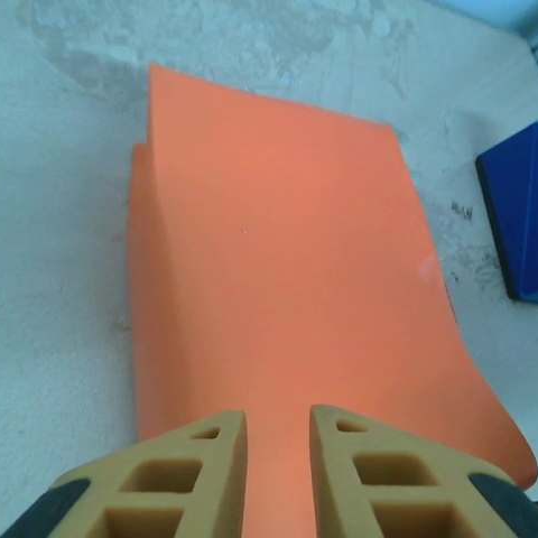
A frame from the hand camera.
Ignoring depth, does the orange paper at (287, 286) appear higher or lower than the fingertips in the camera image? higher
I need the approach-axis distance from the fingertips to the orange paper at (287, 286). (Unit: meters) 0.099 meters
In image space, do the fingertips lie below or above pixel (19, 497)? above
